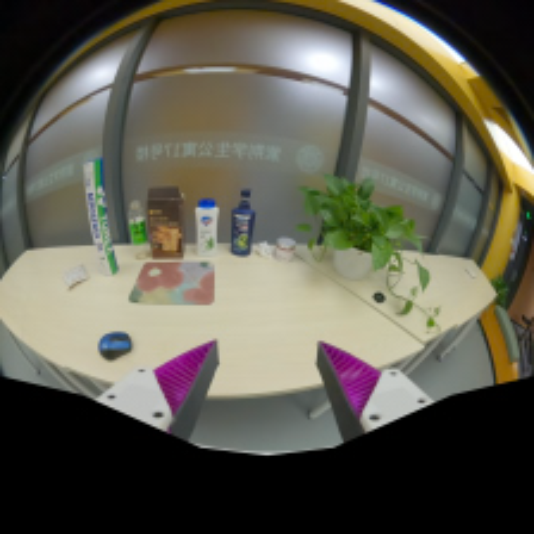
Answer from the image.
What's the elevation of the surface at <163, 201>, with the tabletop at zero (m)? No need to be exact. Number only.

0.21

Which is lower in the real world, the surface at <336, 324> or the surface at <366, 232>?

surface at <336, 324>

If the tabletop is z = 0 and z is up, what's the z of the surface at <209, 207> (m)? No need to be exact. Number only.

0.18

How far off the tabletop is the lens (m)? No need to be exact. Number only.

0.40

